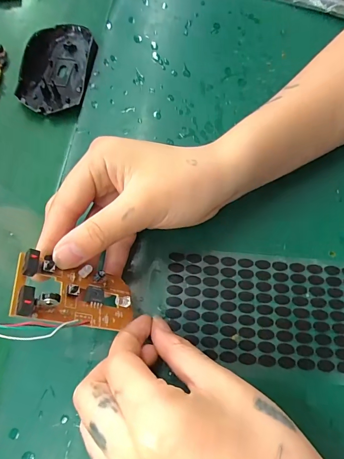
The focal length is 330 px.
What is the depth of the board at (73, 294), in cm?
18.1
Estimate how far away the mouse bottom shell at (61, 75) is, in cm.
31.4
